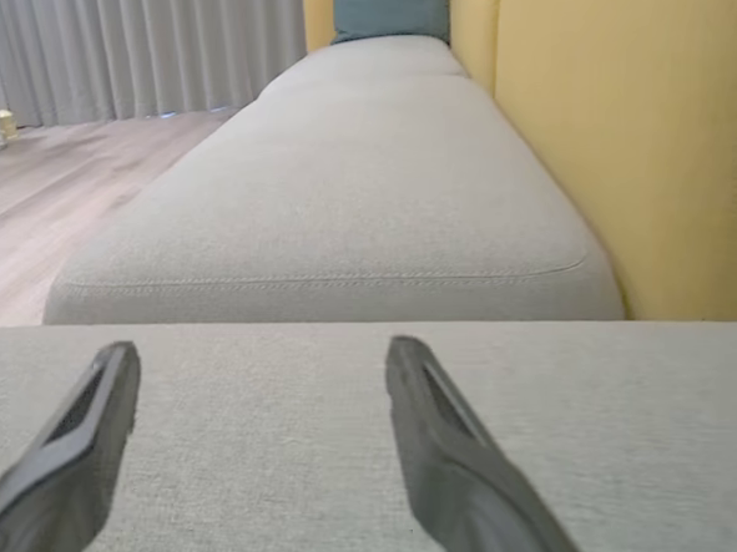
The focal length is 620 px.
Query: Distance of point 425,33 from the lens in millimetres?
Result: 2560 mm.
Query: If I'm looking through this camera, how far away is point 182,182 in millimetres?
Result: 774 mm.
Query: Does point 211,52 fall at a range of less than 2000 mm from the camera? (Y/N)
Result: N.
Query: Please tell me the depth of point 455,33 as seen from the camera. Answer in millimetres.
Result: 2331 mm.
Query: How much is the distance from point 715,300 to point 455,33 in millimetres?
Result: 2030 mm.
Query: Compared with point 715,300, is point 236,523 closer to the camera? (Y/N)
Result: Y.
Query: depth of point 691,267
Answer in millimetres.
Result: 517 mm.
